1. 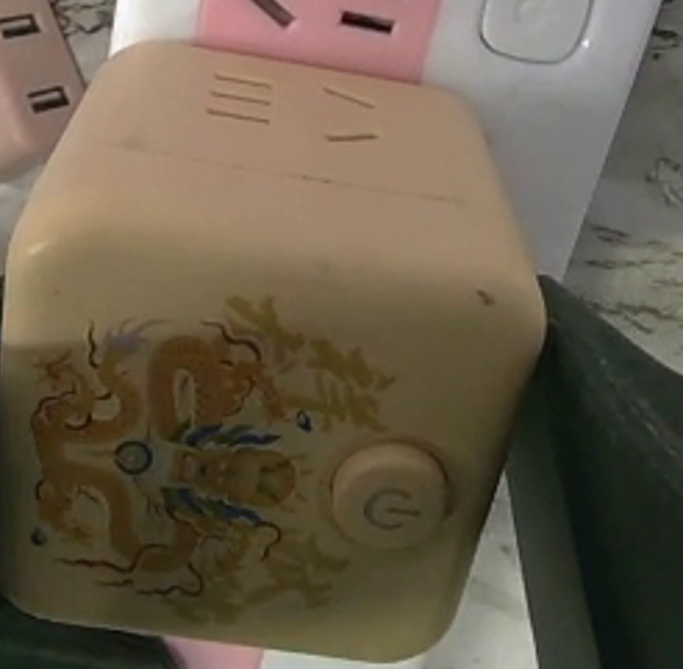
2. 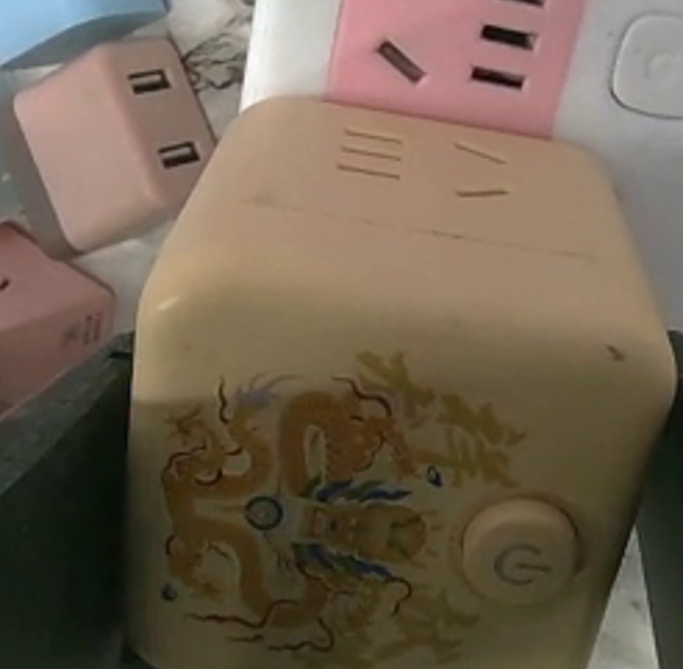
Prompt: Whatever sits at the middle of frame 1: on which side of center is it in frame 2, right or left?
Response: Right

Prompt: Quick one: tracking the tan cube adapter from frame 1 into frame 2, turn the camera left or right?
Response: Right

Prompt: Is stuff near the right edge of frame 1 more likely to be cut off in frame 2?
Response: Yes

